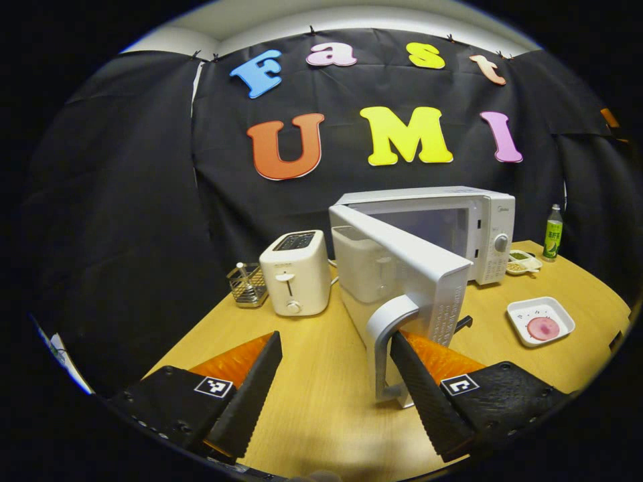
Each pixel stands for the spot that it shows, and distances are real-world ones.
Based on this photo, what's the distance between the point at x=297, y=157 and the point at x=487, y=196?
66.3cm
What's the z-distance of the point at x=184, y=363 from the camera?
30.1cm
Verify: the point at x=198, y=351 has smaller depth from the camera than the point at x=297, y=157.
yes
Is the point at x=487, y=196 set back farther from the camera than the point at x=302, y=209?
no
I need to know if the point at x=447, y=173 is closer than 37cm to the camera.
no
